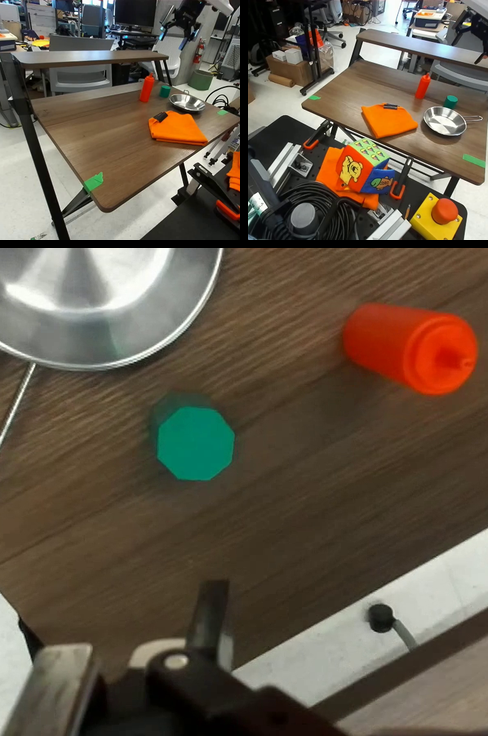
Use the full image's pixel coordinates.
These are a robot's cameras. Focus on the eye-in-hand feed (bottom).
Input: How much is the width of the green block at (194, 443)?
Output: 4.8 cm
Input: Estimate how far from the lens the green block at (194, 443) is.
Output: 28.5 cm
